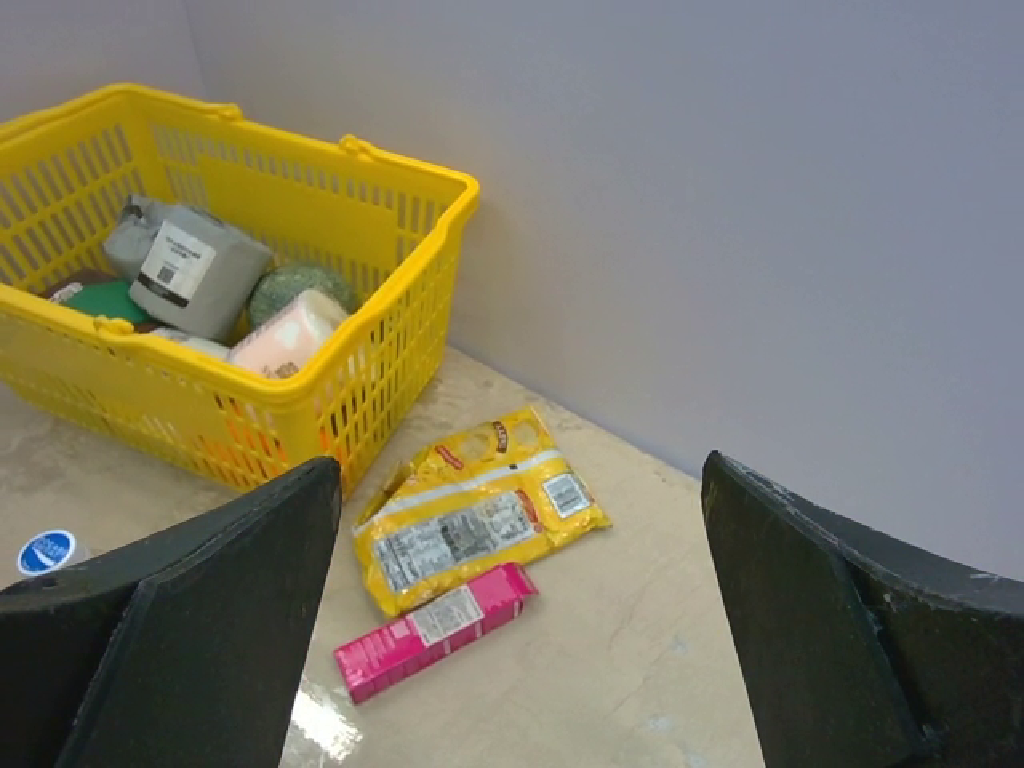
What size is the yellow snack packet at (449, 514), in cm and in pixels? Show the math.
Real size: about 22.5 cm
Edge pixels: (358, 551), (570, 467)
Apparent size = sqrt((570 - 358)^2 + (551 - 467)^2) = 228 px
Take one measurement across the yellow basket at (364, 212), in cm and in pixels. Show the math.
Real size: about 35.5 cm
Edge pixels: (164, 458), (252, 122)
Apparent size = sqrt((252 - 164)^2 + (458 - 122)^2) = 347 px
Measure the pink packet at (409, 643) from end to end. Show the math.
Real size: about 16.9 cm
Edge pixels: (344, 677), (530, 582)
Apparent size = sqrt((530 - 344)^2 + (677 - 582)^2) = 209 px
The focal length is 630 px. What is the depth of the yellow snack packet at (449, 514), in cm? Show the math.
Depth = focal length * real size / apparent size = 630 * 22.5 / 228 = 62.2 cm
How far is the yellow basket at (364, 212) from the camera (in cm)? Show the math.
Depth = focal length * real size / apparent size = 630 * 35.5 / 347 = 64.5 cm
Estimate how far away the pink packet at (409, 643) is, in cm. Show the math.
Depth = focal length * real size / apparent size = 630 * 16.9 / 209 = 50.9 cm
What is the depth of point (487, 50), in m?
0.53
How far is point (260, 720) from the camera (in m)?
0.10
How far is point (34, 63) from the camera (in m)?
0.63
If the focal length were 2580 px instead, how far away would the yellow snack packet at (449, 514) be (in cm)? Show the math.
Depth = focal length * real size / apparent size = 2580 * 22.5 / 228 = 254.6 cm
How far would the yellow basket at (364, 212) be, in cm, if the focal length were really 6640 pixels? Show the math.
Depth = focal length * real size / apparent size = 6640 * 35.5 / 347 = 679.3 cm
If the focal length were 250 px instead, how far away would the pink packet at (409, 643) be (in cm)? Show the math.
Depth = focal length * real size / apparent size = 250 * 16.9 / 209 = 20.2 cm
